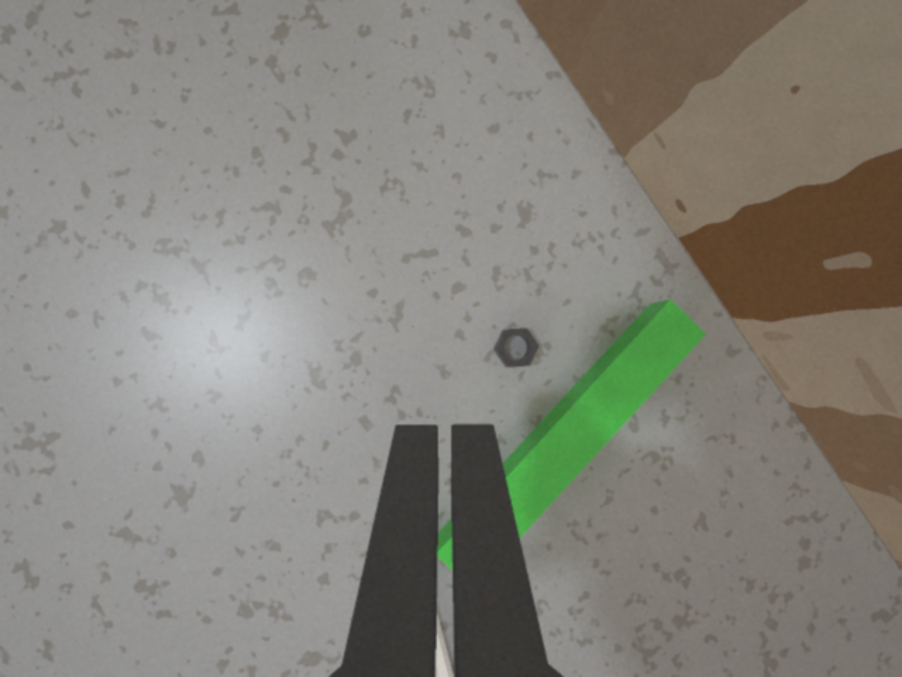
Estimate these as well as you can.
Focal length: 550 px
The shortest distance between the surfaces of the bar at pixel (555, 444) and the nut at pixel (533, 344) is 21 mm.
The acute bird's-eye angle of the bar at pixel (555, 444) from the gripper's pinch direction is 46°.
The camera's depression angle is 86°.
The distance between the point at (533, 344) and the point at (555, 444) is 42 mm.
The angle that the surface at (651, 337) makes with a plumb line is 90°.
